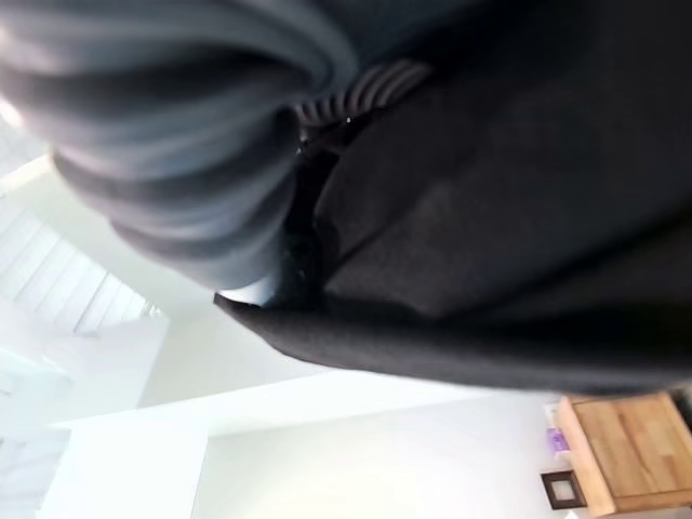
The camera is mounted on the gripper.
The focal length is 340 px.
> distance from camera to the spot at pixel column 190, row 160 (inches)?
2.7in
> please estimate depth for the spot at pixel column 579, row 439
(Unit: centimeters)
112.2cm
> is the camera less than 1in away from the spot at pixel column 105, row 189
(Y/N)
N
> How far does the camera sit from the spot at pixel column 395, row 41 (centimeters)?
8.7cm
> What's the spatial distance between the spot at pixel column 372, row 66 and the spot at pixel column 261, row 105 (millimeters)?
39mm
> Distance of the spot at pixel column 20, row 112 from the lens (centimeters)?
6.0cm
